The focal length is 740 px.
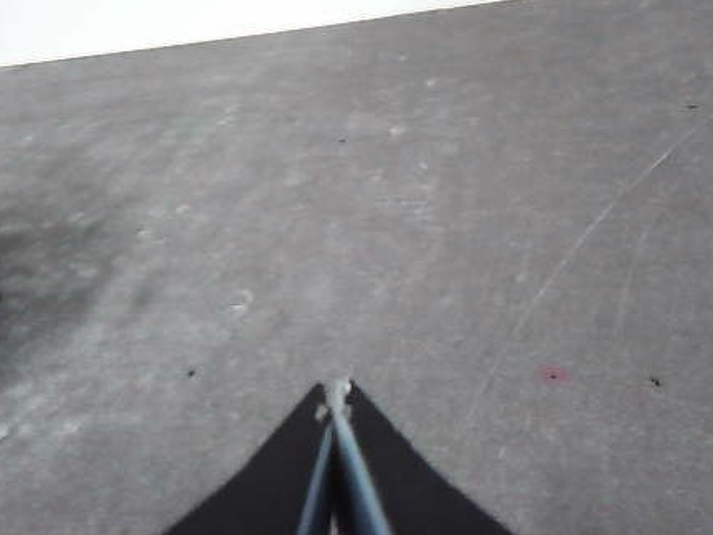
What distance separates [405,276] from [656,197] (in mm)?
138

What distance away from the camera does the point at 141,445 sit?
12.04 inches

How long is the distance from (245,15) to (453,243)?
1.616 feet

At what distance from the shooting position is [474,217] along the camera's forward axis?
407 millimetres

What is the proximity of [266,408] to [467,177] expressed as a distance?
20.4 centimetres

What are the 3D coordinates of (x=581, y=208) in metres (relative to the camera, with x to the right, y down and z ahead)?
(0.118, -0.031, 0.395)

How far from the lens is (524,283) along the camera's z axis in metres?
0.351

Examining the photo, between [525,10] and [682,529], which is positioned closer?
[682,529]

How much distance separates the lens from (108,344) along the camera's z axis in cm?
36.7

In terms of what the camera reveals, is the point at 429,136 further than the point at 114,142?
No

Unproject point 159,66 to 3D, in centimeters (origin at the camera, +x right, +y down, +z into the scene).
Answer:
(-19.9, -20.2, 74.4)

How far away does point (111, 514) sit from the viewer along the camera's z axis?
0.278m

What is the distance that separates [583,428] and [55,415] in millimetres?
223

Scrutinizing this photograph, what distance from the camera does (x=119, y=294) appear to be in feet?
1.325

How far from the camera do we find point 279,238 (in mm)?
424

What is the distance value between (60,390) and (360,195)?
0.663 ft

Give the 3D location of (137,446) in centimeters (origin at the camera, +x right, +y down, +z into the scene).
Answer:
(-9.0, 7.4, 30.5)

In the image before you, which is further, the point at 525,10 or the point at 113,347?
the point at 525,10

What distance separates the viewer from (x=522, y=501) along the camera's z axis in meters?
0.254

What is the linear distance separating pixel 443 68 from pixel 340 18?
0.685 ft

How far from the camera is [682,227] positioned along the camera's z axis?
36.7 centimetres

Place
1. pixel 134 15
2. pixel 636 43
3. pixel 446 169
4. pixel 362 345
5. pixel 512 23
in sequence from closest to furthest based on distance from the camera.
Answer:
pixel 362 345, pixel 446 169, pixel 636 43, pixel 512 23, pixel 134 15

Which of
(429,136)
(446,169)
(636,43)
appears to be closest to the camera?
(446,169)
